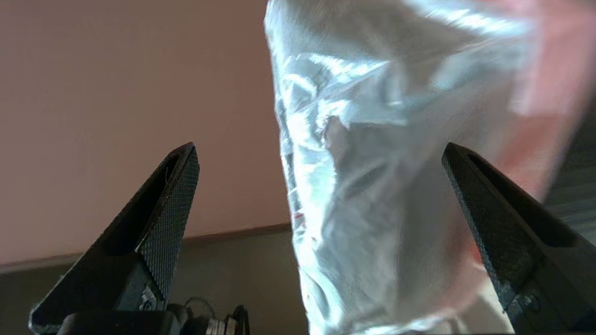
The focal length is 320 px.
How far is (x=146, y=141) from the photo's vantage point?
703mm

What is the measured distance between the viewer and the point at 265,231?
2.668ft

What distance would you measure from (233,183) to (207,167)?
0.07 metres

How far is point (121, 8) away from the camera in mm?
616

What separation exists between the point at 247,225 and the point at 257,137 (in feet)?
0.76

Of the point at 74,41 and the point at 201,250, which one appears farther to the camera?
the point at 201,250

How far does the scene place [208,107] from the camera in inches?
27.55

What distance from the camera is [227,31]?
2.151ft

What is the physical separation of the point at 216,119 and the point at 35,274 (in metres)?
0.56

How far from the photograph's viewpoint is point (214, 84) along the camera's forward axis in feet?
2.25

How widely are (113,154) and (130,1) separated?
12.43 inches

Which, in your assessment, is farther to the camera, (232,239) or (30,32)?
(232,239)

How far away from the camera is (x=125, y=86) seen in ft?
2.17

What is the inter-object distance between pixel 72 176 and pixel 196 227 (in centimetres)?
28.9

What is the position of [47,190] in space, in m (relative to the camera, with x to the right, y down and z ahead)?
(-0.552, 0.052, 0.699)

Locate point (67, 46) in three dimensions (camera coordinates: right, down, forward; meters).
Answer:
(-0.452, -0.238, 0.621)

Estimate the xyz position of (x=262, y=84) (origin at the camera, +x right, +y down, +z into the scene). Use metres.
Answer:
(-0.079, -0.182, 0.700)

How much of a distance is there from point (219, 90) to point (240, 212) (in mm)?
297

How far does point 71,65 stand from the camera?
63.3cm

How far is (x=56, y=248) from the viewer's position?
0.75 meters
